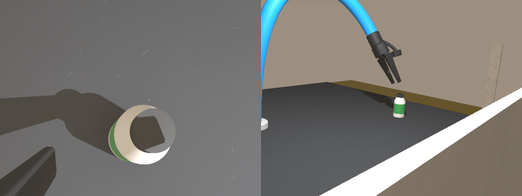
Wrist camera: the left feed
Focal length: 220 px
How deep is the bottle relative to the fingertips, in the gripper's pointing direction? -> ~45 mm.
hmm, the bottle... left of my hand or right? -> Left.
